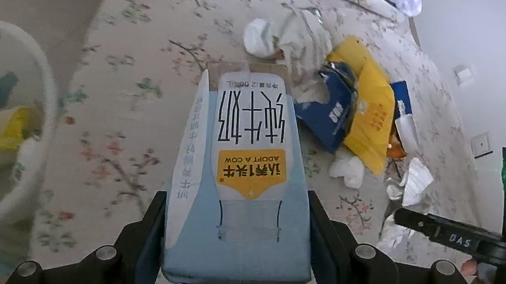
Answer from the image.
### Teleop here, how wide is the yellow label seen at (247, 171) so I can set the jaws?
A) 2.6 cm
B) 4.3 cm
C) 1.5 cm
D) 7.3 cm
A) 2.6 cm

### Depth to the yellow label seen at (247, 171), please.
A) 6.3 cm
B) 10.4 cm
B) 10.4 cm

